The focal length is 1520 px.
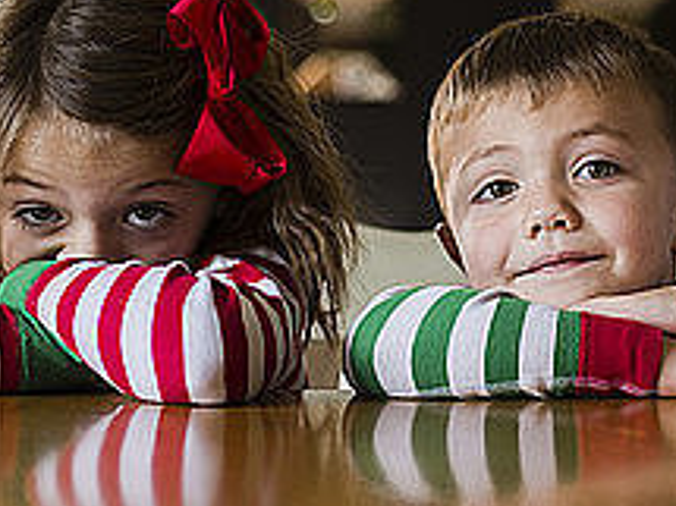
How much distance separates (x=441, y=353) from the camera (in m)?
0.74

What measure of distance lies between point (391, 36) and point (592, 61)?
485 centimetres

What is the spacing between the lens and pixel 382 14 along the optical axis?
223 inches

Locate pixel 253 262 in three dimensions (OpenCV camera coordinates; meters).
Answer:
(-0.05, 0.01, 0.90)

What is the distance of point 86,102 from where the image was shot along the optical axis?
0.88 meters

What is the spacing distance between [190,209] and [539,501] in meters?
0.62

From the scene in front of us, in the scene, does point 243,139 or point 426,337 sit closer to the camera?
point 426,337

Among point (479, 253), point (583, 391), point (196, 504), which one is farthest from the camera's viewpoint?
point (479, 253)

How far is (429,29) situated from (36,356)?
492 cm

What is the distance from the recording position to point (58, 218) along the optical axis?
90cm

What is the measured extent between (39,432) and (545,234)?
41cm

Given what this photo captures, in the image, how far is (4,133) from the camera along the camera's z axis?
917 mm

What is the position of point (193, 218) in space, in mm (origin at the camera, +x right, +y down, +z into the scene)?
(-86, -21, 921)

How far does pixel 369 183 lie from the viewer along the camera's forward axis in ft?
18.1

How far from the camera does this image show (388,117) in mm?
5684

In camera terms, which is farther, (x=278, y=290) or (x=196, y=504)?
(x=278, y=290)

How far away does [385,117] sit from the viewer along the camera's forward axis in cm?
568

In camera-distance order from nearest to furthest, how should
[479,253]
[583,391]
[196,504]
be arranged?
[196,504] < [583,391] < [479,253]

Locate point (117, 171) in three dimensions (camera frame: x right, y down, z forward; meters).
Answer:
(-0.12, -0.05, 0.88)

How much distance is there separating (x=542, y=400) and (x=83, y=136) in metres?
0.33

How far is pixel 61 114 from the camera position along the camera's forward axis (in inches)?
34.9

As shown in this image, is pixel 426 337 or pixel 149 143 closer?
pixel 426 337

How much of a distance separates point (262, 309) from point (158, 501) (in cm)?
44
